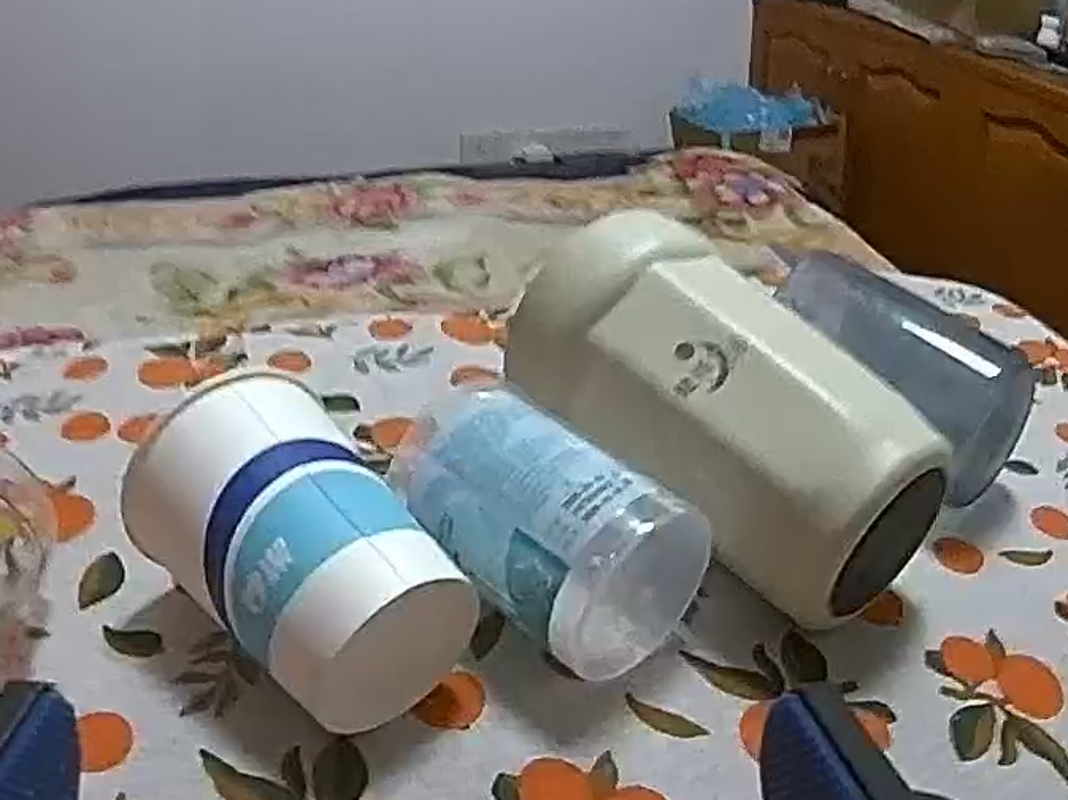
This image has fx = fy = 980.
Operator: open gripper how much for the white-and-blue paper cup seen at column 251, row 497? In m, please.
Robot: 0.053 metres
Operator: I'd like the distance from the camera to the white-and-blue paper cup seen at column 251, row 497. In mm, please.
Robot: 239 millimetres
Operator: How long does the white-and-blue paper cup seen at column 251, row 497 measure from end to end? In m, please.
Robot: 0.101 metres
